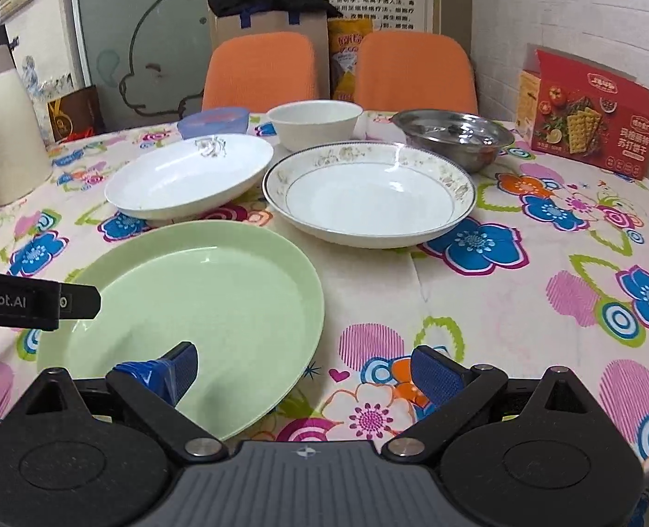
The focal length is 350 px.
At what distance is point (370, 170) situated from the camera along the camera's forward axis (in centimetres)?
33.3

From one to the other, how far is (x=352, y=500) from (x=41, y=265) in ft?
1.105

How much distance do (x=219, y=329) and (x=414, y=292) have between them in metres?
0.121

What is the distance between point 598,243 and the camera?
247mm

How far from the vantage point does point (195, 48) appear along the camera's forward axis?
126.7cm

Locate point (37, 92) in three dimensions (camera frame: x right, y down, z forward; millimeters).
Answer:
(-1697, -1031, 1339)

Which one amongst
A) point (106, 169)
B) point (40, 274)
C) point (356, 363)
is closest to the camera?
point (356, 363)

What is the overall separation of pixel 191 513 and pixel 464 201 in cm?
26.7

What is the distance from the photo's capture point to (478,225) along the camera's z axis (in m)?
0.269

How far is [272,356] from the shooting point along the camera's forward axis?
178 millimetres

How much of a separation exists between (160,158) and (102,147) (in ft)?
0.919

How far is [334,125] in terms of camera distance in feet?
1.154

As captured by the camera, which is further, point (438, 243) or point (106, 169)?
point (106, 169)

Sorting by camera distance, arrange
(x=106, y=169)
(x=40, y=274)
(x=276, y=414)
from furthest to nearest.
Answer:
(x=106, y=169) → (x=40, y=274) → (x=276, y=414)

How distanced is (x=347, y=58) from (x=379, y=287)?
3.997 feet

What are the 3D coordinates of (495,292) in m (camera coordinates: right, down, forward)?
(0.113, 0.019, 0.208)

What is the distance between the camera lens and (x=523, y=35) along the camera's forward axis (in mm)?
711

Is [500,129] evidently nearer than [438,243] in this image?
No

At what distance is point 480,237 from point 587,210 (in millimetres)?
167

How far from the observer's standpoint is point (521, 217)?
11.00 inches

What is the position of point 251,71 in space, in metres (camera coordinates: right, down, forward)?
(-0.206, -0.557, 0.880)

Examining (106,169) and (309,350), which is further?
(106,169)

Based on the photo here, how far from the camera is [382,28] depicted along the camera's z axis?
1152 millimetres
